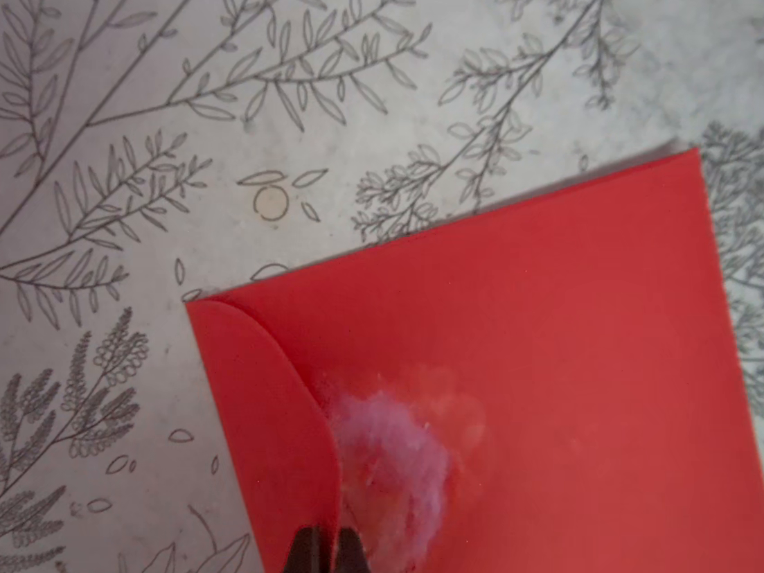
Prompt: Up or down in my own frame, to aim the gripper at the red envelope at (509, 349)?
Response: Up

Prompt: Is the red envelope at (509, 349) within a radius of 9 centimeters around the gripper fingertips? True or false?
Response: True

